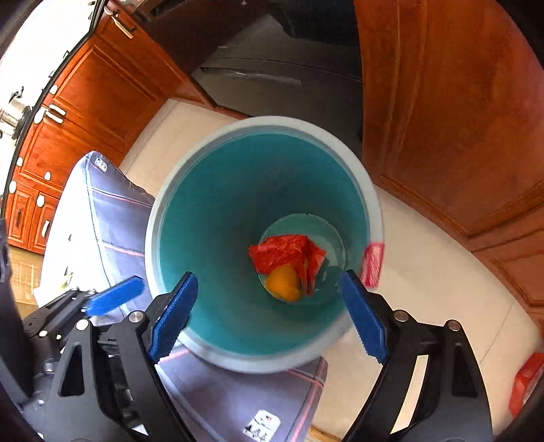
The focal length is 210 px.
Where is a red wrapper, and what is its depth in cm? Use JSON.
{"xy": [297, 251], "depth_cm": 35.5}
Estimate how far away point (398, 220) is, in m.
0.48
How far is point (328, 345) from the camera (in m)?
0.12
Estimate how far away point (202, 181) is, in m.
0.25
